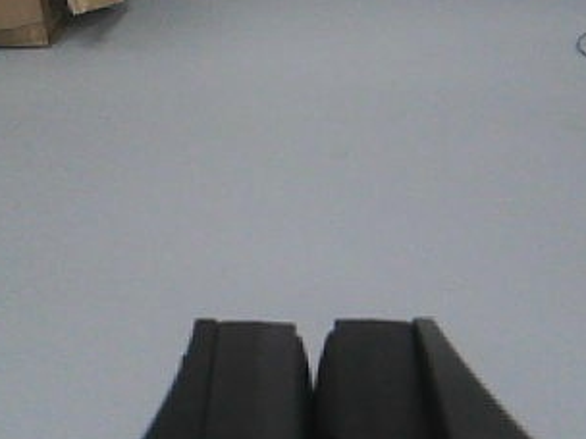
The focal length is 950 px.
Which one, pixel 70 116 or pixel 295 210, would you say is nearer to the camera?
pixel 295 210

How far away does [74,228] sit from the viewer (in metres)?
1.651

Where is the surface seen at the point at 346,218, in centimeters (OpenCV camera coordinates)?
(9.3, -0.2, 167.8)

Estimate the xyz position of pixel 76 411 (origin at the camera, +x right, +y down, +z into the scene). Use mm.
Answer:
(-291, 256, 1326)

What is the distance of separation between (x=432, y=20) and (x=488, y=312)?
1060 millimetres

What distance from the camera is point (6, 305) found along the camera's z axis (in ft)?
4.908

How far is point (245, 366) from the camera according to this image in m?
0.118

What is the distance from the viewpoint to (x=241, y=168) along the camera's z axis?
5.905 feet

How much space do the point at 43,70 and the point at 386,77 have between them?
0.758 meters

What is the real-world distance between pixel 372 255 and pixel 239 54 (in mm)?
767

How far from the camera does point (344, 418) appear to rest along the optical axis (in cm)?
11.3

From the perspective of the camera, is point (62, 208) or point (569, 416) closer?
point (569, 416)

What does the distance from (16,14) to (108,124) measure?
1.364 ft

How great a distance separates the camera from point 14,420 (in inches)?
51.73

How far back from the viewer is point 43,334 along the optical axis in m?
1.443

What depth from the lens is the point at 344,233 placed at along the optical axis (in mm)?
1643

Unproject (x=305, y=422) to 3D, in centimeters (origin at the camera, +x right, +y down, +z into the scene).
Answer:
(0.1, 2.3, 11.3)

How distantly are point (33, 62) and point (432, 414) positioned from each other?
2141mm

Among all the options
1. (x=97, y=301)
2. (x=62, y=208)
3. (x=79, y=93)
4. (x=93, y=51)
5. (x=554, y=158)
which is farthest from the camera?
(x=93, y=51)

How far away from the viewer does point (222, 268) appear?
156.6 cm

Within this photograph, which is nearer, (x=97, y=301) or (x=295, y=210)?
(x=97, y=301)

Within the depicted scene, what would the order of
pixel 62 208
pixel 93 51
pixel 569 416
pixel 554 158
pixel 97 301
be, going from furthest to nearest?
pixel 93 51
pixel 554 158
pixel 62 208
pixel 97 301
pixel 569 416

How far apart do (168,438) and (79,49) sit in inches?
85.50
